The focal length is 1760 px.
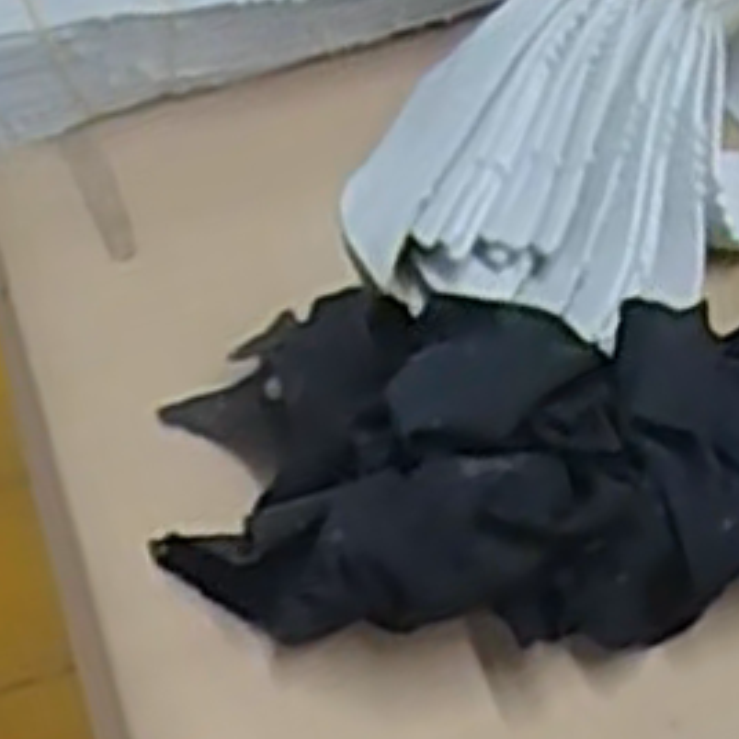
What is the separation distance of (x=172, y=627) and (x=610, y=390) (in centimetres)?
11.0

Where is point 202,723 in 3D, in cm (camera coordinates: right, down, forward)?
(-3.5, 7.5, 37.2)

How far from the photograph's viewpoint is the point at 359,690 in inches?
14.52

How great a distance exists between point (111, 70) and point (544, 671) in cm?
21.4

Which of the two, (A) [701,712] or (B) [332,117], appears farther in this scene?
(B) [332,117]

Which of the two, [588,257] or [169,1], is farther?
[169,1]

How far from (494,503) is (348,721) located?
57 mm

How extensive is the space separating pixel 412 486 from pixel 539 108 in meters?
0.124

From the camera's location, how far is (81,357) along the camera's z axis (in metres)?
0.466

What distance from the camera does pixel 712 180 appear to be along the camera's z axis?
429mm

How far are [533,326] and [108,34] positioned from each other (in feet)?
0.523

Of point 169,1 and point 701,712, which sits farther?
point 169,1

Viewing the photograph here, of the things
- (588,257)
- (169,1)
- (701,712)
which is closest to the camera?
(701,712)

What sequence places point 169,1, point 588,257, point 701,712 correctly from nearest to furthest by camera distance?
point 701,712 < point 588,257 < point 169,1

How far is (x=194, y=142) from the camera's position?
0.502 meters

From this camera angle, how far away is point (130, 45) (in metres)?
0.483

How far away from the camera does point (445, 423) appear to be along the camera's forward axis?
360mm

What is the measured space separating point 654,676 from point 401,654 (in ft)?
0.179

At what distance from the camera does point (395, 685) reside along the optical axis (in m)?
0.369

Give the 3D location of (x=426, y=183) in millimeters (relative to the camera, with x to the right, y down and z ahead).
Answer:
(14, -46, 446)

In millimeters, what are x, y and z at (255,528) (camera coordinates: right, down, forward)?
(-24, 33, 367)

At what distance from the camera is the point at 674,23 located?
0.443 metres

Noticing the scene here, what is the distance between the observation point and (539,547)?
35.2 cm
